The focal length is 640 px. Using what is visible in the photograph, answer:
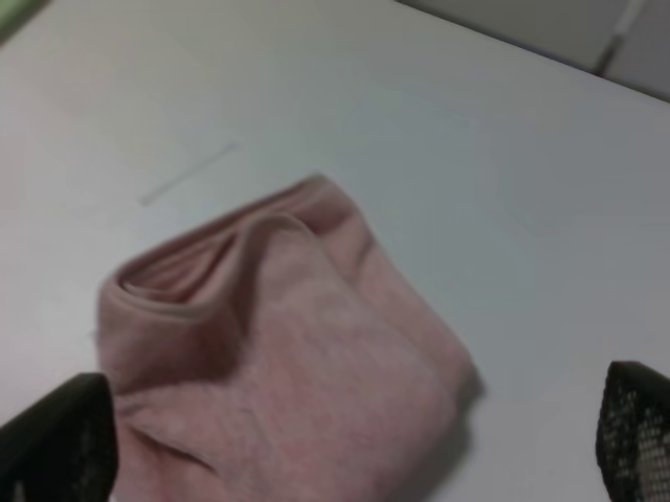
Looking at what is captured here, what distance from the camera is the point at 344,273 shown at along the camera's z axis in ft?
1.315

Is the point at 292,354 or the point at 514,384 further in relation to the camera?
the point at 514,384

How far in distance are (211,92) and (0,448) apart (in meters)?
0.461

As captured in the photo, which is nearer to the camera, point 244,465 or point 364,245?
point 244,465

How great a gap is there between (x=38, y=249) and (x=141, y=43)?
0.201 metres

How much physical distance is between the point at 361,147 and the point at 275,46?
12.6cm

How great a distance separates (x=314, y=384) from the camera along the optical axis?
350mm

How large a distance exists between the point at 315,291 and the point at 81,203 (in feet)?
0.643

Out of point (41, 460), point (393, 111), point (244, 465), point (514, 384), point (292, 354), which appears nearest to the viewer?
point (41, 460)

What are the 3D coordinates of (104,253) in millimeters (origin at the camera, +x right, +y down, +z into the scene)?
(-161, 0, 443)

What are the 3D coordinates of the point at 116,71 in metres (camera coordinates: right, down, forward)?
(-0.178, -0.148, 0.522)

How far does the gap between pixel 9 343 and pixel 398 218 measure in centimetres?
27.2

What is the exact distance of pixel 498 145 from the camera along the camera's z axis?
1.628ft

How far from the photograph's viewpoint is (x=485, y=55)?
1.774 ft

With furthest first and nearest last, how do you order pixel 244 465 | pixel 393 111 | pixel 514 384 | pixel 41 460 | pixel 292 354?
pixel 393 111, pixel 514 384, pixel 292 354, pixel 244 465, pixel 41 460

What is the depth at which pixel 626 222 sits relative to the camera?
1.527 ft

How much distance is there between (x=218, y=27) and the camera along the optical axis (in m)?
0.548

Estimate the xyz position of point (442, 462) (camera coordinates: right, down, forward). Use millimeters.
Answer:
(63, 124, 381)

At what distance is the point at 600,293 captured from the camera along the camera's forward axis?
1.435 ft

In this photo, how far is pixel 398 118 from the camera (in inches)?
19.95

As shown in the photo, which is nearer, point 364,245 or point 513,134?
point 364,245

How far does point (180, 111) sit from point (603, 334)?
350 mm

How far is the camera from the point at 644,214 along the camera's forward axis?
1.537 ft
